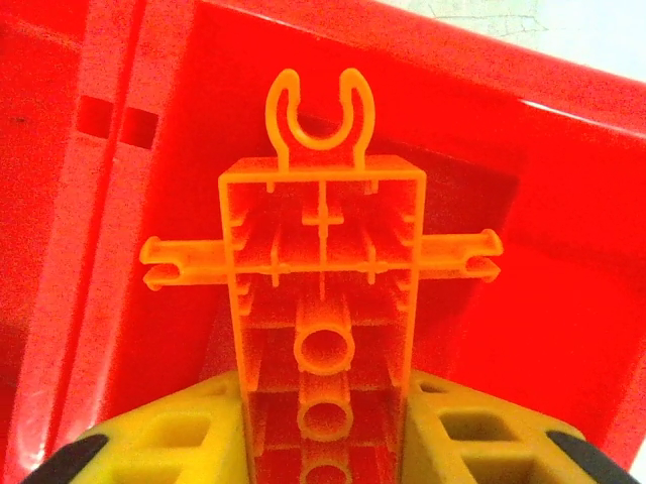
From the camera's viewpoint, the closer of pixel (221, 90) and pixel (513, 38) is pixel (221, 90).
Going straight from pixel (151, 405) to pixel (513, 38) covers 160 millimeters.
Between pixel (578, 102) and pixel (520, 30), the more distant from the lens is pixel (520, 30).
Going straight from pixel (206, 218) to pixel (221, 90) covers 33 millimeters.
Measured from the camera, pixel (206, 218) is 106 millimeters away.
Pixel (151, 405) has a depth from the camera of 73 millimeters.
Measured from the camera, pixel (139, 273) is 80 millimeters away.
